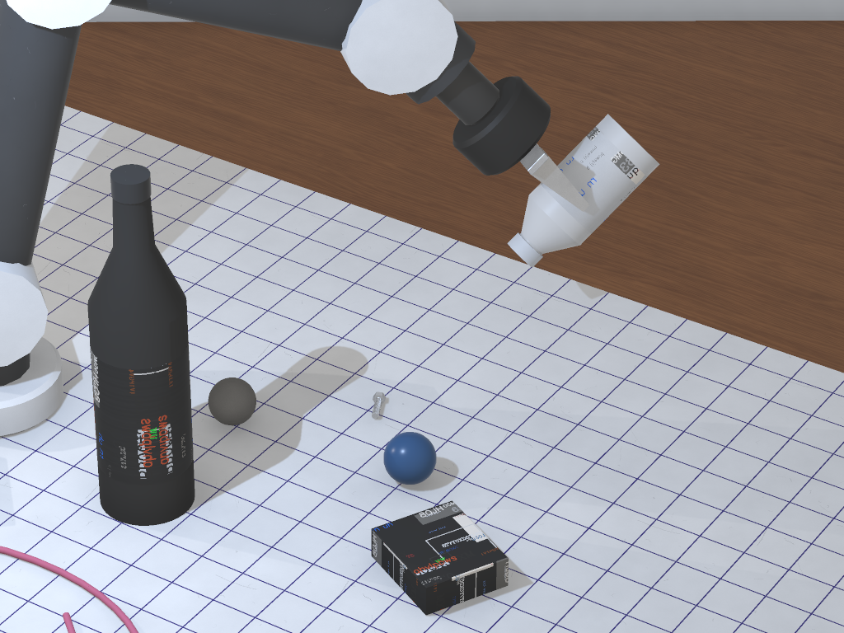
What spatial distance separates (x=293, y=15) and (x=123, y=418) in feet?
1.163

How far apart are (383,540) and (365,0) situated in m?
0.444

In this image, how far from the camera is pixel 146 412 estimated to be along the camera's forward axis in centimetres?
239.0

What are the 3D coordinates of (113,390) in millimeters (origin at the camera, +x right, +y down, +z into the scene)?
(-238, 57, 2383)

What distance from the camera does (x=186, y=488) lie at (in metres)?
2.454

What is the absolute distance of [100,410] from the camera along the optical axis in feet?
7.897

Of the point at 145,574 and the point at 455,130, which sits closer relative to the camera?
the point at 145,574

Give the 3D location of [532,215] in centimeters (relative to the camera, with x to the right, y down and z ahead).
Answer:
(9.4, -8.6, 263.1)

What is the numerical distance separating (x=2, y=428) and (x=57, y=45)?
340 mm

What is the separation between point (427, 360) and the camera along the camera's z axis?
2.646 metres

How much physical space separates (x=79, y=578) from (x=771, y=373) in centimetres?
63.2

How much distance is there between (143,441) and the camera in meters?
2.404

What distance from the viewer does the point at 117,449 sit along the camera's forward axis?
2.414 m

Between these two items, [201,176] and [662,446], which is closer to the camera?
[662,446]

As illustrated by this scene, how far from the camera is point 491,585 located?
93.64 inches

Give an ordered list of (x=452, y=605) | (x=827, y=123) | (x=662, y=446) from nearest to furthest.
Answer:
1. (x=452, y=605)
2. (x=662, y=446)
3. (x=827, y=123)

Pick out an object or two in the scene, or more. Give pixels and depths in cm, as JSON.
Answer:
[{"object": "bolt", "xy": [377, 404], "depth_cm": 257.8}, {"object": "ball", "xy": [232, 401], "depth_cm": 253.8}]

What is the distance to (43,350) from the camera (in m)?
2.592
